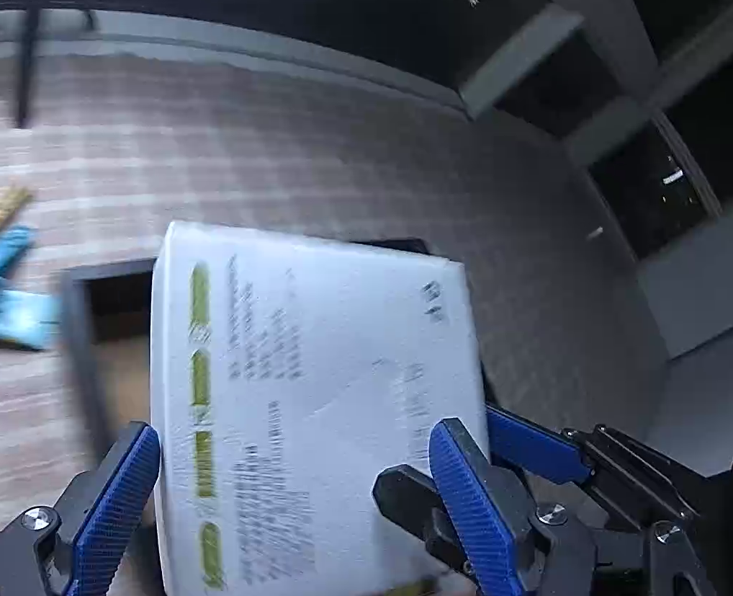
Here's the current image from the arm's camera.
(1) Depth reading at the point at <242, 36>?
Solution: 47.0 centimetres
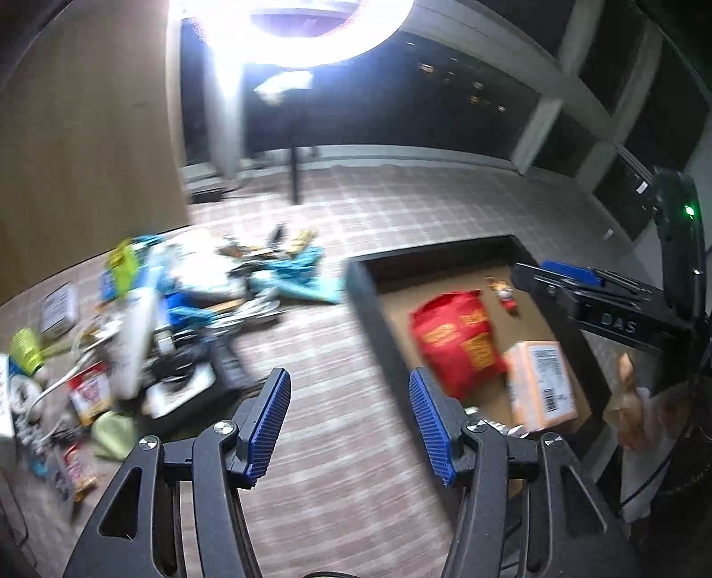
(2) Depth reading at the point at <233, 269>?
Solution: 29.4 centimetres
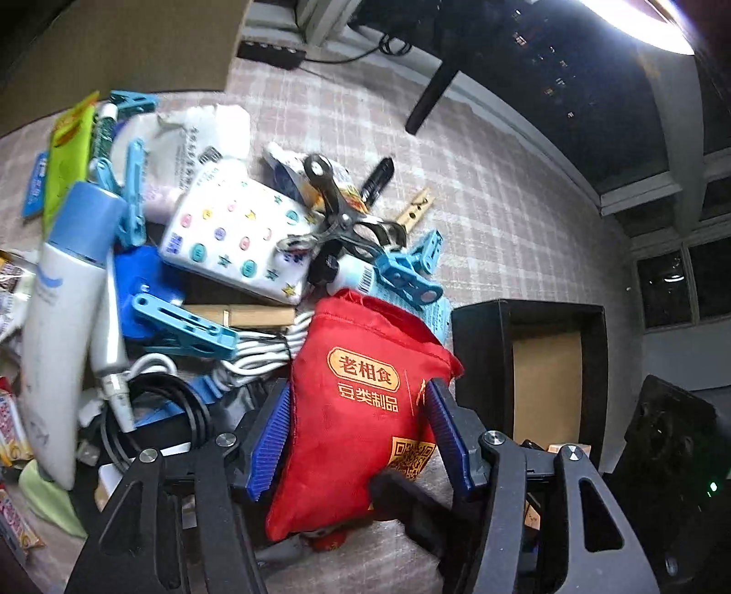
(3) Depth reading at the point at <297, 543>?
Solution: 13.2 centimetres
